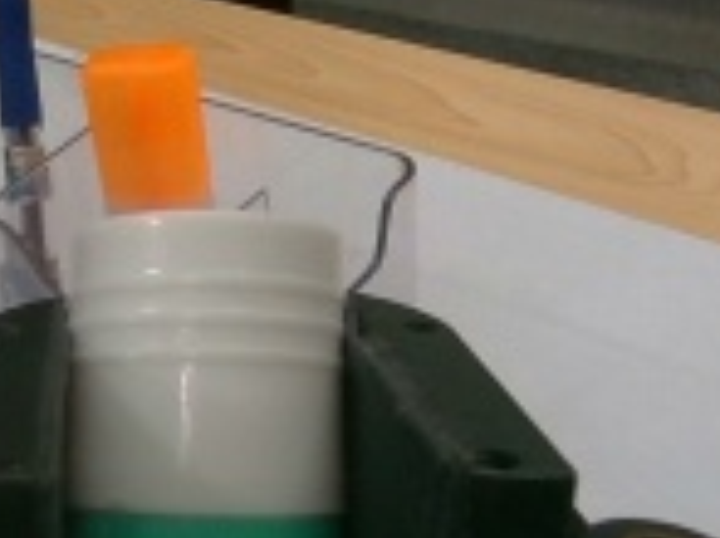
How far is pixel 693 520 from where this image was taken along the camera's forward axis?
0.282 m

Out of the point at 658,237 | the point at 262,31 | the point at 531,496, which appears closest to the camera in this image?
the point at 531,496

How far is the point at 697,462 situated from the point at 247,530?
23.1 centimetres

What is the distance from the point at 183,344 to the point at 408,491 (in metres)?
0.022

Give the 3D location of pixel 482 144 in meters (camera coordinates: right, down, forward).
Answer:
(0.045, -0.049, 0.448)

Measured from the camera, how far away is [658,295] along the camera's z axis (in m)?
0.345

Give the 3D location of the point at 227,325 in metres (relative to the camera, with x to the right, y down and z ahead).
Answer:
(-0.011, 0.005, 0.089)

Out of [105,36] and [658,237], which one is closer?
[658,237]

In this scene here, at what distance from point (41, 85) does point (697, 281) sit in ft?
0.663

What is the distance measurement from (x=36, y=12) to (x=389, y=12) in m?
1.351

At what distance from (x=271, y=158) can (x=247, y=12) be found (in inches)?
12.76

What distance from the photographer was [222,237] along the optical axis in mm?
90

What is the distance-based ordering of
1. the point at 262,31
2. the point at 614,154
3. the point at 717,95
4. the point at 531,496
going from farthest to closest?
1. the point at 717,95
2. the point at 262,31
3. the point at 614,154
4. the point at 531,496

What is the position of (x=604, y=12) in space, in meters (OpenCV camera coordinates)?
(0.361, -0.395, 1.797)

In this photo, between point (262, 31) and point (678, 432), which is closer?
point (678, 432)

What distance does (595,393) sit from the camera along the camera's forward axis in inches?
12.41

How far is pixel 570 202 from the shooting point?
383 mm

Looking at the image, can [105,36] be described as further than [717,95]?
No

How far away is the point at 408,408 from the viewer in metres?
0.083

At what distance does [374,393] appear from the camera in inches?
3.49

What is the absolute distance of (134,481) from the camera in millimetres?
86

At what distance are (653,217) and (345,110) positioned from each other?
136mm

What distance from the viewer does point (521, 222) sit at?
37.5 cm
